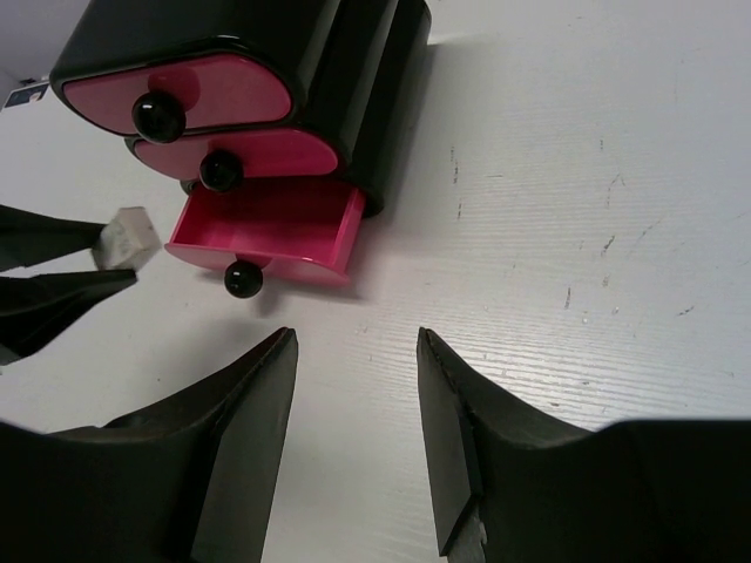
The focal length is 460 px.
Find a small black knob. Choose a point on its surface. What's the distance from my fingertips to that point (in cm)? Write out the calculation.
Where the fingertips would meet: at (356, 339), depth ≈ 14.9 cm
Small black knob: at (157, 112), depth ≈ 27.3 cm
Forward = object depth - fingertip depth = 27.3 - 14.9 = 12.4 cm
Right of the fingertips ≈ -12.5 cm
Down from the fingertips ≈ -12.3 cm
Total distance = sqrt(forward^2 + right^2 + down^2) = sqrt(12.4^2 + (-12.5)^2 + (-12.3)^2) = 21.5 cm
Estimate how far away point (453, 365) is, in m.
0.11
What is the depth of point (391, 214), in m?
0.38
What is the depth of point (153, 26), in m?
0.26
